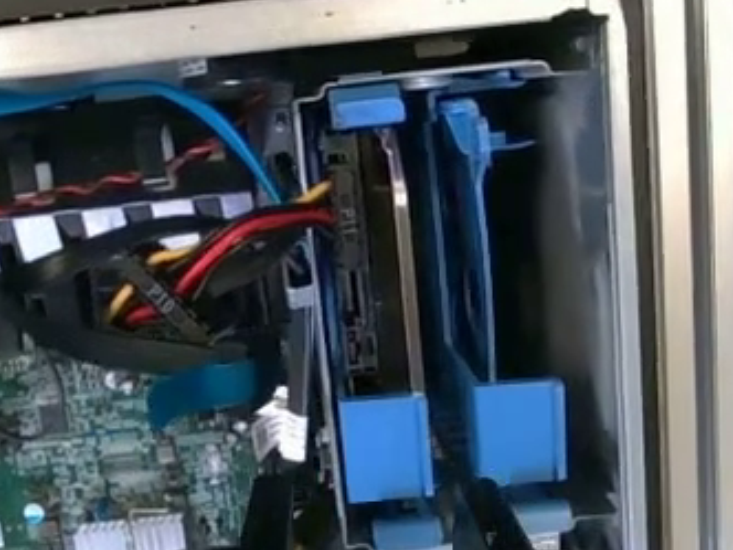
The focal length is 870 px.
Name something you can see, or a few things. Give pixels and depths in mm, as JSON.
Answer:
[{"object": "disk", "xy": [380, 288], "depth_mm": 214}, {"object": "blue drive cage", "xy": [517, 431], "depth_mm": 218}]

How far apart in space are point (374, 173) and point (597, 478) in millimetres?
96

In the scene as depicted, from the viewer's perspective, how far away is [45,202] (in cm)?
23.2

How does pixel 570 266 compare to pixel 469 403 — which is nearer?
pixel 469 403

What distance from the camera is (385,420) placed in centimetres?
21.3

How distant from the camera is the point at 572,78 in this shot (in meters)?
0.221

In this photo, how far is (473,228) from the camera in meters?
0.238

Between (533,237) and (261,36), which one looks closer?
(261,36)

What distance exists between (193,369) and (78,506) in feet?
0.774

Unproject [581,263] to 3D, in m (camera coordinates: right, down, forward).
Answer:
(0.057, -0.003, 0.235)

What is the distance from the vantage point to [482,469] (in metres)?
0.219

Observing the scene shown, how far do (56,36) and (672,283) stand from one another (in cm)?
29.1

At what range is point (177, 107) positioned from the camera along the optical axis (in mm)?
241

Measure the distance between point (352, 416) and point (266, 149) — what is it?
8.9 centimetres

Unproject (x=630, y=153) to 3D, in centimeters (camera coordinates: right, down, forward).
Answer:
(5.8, -2.7, 19.4)

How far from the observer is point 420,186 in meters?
0.247

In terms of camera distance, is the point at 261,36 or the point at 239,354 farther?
the point at 261,36

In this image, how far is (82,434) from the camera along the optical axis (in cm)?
34.9
